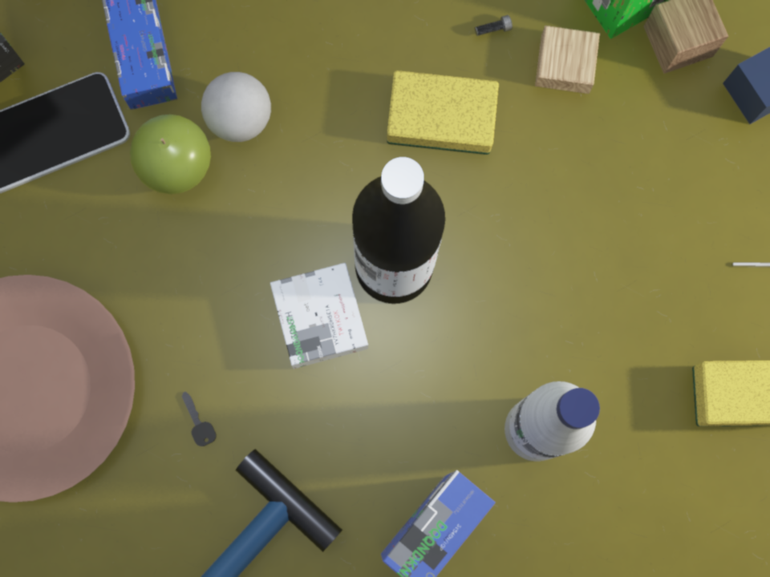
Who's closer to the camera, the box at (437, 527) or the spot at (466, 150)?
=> The closer one is the box at (437, 527).
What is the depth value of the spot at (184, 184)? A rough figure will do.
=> Depth: 43 inches.
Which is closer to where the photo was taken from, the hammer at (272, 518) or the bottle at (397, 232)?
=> Going with the bottle.
